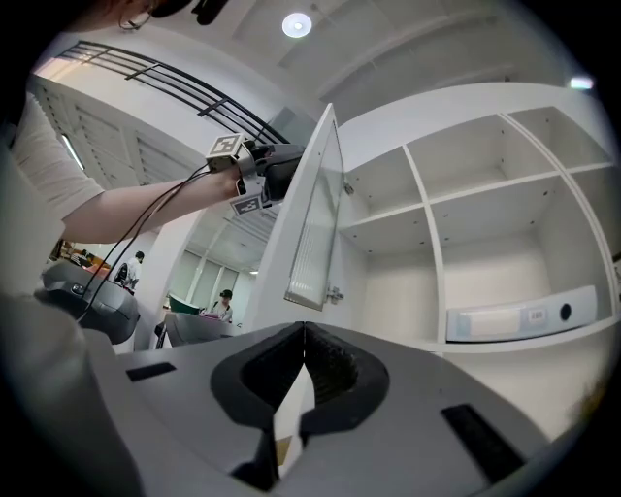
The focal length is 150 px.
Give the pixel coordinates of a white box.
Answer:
[520,315]

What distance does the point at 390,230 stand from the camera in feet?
1.37

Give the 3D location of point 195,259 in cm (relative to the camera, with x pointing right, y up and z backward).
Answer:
(-436.6, -42.5, -477.0)

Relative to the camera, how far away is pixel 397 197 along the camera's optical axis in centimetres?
62.6

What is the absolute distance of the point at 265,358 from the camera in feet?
0.22

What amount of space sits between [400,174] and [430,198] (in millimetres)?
167

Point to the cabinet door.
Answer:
(313,210)

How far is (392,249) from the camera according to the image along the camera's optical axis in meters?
0.51

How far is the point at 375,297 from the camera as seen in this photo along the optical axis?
52.3cm

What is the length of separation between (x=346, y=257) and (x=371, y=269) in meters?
0.17

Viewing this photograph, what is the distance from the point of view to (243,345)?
72 mm

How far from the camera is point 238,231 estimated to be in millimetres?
2668

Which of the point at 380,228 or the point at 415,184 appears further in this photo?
the point at 415,184

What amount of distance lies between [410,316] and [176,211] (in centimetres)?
67.5

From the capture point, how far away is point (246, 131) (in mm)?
1726

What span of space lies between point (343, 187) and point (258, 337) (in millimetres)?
589

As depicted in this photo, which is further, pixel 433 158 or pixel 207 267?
pixel 207 267

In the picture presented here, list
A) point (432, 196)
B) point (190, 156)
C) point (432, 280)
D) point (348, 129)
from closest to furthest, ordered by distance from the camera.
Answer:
1. point (432, 280)
2. point (432, 196)
3. point (190, 156)
4. point (348, 129)

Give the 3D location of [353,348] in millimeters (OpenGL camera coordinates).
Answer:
(24, -56, -71)
